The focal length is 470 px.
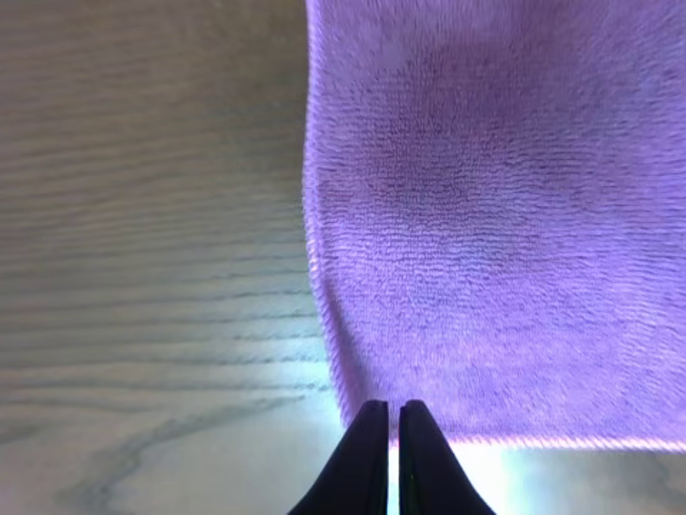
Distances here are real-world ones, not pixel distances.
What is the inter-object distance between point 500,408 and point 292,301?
0.267ft

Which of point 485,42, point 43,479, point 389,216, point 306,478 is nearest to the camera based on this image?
point 485,42

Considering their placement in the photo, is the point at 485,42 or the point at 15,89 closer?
the point at 485,42

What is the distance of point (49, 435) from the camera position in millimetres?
192

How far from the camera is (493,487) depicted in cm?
16.3

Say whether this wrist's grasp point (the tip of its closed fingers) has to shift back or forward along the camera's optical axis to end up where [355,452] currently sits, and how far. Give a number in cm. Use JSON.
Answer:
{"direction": "back", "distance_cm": 2.5}

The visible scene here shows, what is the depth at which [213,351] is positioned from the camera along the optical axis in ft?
0.567

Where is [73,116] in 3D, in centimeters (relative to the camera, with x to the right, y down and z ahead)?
(-9.0, -4.8, 16.6)

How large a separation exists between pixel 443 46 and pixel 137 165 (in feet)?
0.354

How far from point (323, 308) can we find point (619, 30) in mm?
123

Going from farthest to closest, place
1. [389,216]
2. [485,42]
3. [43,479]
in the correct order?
[43,479] > [389,216] > [485,42]

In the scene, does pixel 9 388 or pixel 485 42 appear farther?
pixel 9 388

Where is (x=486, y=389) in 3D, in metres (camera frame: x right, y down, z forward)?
(0.050, 0.046, 0.155)

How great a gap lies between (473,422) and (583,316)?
53mm

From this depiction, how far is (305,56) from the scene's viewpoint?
0.486ft

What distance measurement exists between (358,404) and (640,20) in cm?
14.9

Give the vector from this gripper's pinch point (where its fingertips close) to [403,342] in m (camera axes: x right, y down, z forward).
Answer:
(0.012, -0.005, 0.064)

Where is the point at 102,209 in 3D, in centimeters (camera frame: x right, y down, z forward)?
(-8.3, -1.7, 17.0)

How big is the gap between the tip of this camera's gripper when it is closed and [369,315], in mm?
66

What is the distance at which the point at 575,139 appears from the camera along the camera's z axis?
0.436 ft

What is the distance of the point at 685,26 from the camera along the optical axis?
121 millimetres

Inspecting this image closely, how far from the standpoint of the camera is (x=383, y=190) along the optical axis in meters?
0.151

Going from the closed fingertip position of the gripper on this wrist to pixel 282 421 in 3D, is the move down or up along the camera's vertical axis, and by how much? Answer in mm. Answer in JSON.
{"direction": "down", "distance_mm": 26}

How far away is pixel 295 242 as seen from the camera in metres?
0.160

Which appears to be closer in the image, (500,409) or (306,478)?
(500,409)

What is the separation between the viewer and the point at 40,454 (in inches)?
7.66

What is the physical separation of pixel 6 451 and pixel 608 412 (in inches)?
9.06
